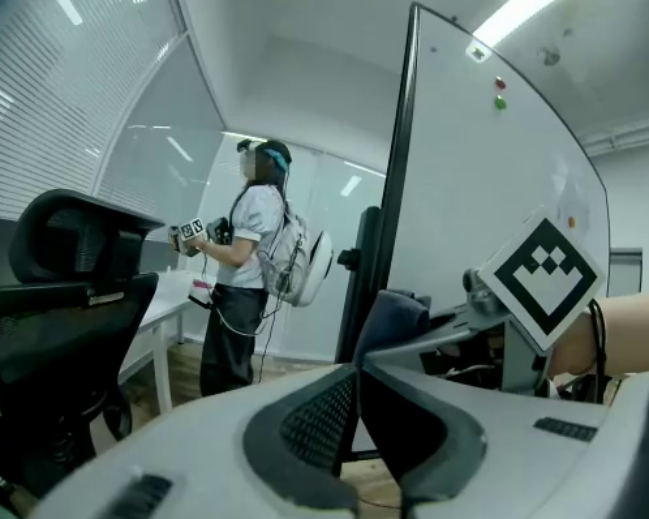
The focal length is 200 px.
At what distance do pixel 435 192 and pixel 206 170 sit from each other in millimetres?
2535

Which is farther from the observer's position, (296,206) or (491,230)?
(296,206)

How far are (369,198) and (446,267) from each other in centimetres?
219.5

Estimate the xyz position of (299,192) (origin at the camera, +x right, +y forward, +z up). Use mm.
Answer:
(-295, 2174, 752)

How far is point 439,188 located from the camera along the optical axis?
22.1 cm

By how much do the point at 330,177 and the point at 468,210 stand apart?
7.120 ft

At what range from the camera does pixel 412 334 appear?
5.38 inches

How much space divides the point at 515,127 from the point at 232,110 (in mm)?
2686

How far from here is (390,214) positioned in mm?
209

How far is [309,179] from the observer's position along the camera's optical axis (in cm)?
218.4

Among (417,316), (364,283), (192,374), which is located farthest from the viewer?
(192,374)

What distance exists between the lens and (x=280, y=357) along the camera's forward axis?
1944 millimetres

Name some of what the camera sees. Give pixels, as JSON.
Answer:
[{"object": "cloth", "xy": [387, 316]}]

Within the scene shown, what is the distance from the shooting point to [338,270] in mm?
2124

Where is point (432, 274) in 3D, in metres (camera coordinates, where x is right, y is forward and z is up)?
(0.130, 0.216, -0.018)

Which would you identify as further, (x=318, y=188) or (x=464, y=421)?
(x=318, y=188)

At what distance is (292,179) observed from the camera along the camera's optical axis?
2167mm

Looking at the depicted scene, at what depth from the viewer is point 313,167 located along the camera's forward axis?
85.97 inches
